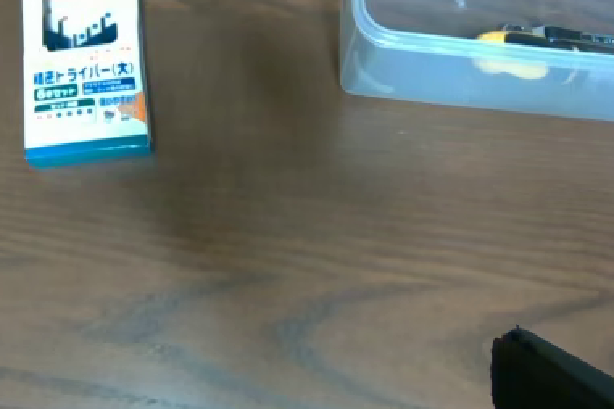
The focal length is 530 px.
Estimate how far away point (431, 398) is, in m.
0.304
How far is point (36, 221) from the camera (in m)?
0.328
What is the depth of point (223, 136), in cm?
34.5
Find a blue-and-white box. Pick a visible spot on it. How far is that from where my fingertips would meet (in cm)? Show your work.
Where the fingertips would meet: pixel (233, 354), depth ≈ 9.5 cm
Blue-and-white box: pixel (86, 99), depth ≈ 32.6 cm
Forward = object depth - fingertip depth = 32.6 - 9.5 = 23.1 cm
Right of the fingertips ≈ -9.4 cm
Down from the fingertips ≈ -7.8 cm
Distance = √(forward² + right² + down²) = √(23.1² + (-9.4)² + (-7.8)²) = 26.1 cm
